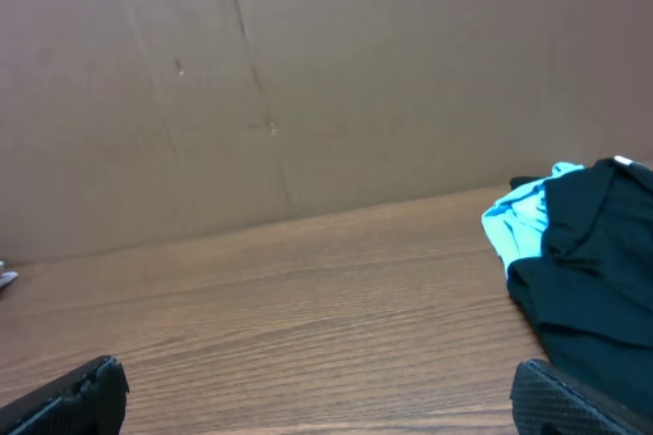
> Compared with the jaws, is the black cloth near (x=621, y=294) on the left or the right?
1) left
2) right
2
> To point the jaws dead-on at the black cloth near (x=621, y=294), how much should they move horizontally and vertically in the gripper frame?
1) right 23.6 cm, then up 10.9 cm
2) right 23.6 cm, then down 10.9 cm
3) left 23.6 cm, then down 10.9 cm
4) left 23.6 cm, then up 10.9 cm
2
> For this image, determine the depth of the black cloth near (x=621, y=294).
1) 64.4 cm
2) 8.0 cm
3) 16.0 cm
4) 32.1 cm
4
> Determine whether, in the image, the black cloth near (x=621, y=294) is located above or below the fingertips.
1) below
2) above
2
